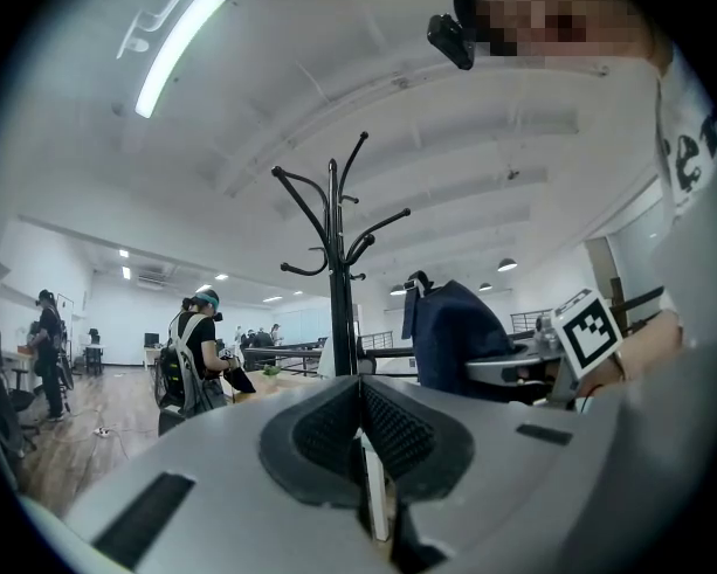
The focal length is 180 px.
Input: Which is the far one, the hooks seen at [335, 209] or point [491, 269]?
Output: Point [491, 269] sits farther back.
